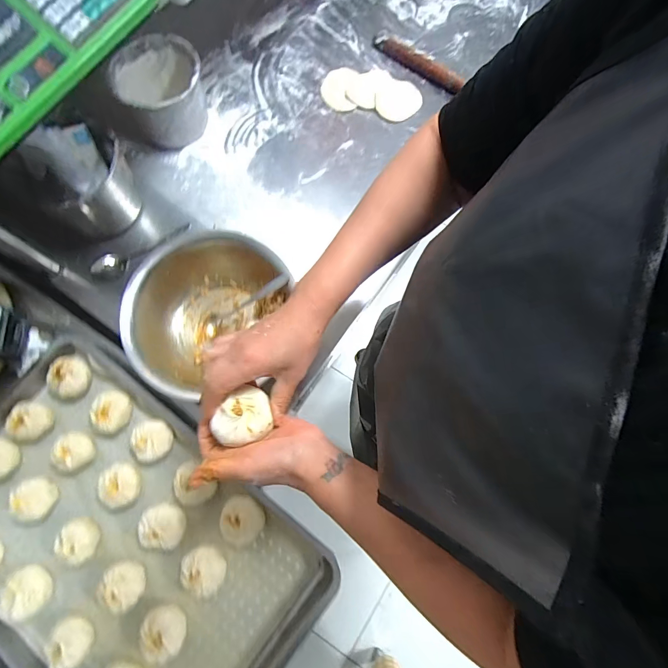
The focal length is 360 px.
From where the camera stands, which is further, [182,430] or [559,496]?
[182,430]

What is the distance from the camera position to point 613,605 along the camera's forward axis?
0.16m

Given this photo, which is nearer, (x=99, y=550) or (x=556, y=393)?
(x=556, y=393)

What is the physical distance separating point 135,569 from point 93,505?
121mm

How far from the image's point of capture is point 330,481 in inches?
13.25

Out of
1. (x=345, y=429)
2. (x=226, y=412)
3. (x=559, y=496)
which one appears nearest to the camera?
(x=559, y=496)

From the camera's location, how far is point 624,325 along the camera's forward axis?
0.532 ft

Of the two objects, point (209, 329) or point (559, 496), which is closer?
point (559, 496)

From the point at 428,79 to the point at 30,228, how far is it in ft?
2.69

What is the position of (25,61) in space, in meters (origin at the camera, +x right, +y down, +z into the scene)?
(-0.356, -0.312, 0.409)

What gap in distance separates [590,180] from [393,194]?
196mm

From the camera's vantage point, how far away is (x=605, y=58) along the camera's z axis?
19.1 cm

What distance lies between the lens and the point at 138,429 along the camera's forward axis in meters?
0.54

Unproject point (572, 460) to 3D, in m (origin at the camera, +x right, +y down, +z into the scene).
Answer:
(0.112, 0.060, 0.175)

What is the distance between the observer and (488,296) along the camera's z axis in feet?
0.74

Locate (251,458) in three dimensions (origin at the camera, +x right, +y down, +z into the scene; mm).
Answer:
(-78, 118, 334)

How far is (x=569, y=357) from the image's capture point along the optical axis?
0.18 metres

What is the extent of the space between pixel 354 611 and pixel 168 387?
115.9 cm

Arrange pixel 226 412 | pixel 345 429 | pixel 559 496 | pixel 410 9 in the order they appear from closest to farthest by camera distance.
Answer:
pixel 559 496 → pixel 226 412 → pixel 410 9 → pixel 345 429

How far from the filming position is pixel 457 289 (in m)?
0.25

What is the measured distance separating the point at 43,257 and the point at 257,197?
0.39 m

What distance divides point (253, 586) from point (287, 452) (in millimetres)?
342

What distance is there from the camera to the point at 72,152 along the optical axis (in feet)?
1.91
